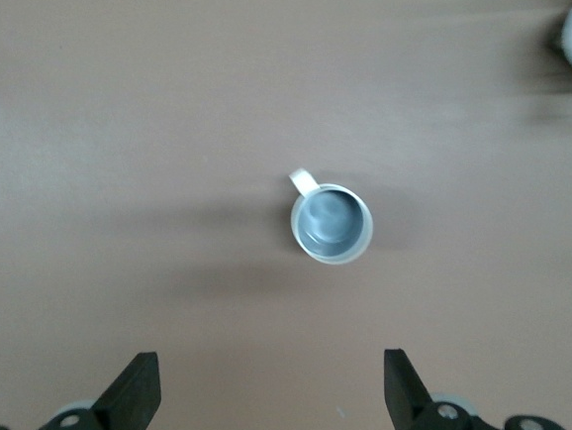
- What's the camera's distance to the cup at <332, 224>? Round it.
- Somewhere near 0.49 metres.
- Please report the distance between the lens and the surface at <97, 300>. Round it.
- Around 0.55 metres.
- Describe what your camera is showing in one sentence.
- A small, pale mug with a handle sits on a plain beige-brown surface, with two dark gripper fingers at the bottom edge and part of another object at the top right.
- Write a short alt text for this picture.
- A lone mug seen from above on a plain surface, between and beyond a robot's gripper fingers.
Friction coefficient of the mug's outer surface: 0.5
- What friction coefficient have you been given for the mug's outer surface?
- The friction coefficient given for the mug's outer surface is 0.5.
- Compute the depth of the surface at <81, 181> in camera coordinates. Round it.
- Its depth is about 0.53 metres.
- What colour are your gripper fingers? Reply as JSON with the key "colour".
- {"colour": "black"}
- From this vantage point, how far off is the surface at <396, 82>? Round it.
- 0.47 metres.
